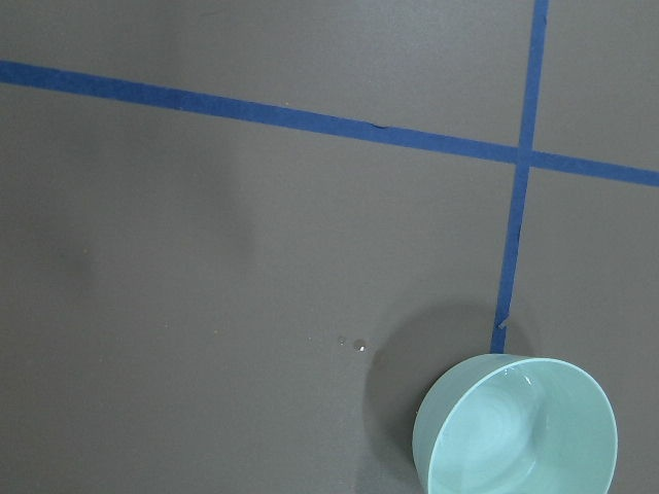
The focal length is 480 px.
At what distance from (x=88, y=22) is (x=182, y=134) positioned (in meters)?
0.07

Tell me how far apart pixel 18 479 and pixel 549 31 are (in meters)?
0.38

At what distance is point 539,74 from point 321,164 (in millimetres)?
145

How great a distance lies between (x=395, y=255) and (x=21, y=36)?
0.704 ft

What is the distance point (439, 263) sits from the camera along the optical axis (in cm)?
28.2

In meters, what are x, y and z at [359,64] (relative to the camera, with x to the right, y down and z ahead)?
(0.016, -0.100, 0.258)

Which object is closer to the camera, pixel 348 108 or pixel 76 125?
pixel 76 125

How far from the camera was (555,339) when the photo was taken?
30.8 cm

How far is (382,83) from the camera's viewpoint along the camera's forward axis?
0.26m

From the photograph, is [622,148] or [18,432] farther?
[622,148]

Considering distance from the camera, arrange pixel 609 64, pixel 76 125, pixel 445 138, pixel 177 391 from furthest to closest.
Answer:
1. pixel 609 64
2. pixel 445 138
3. pixel 177 391
4. pixel 76 125

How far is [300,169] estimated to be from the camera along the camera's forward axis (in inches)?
10.09

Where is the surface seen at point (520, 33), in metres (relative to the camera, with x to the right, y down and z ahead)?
(0.112, -0.127, 0.280)

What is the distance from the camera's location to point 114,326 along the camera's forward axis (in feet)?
0.79

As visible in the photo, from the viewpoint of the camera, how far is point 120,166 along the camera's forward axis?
235mm

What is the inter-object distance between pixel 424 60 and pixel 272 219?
0.12m

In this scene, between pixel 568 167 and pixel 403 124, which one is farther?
pixel 568 167

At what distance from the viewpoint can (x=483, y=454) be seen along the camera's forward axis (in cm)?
29.7

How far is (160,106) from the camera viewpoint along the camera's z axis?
23.6cm

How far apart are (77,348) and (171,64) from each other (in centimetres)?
14.9

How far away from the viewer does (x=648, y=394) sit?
0.33 m

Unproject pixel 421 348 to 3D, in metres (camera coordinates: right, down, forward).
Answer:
(0.055, 0.059, 0.285)

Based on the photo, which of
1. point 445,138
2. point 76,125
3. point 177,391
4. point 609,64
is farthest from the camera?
point 609,64
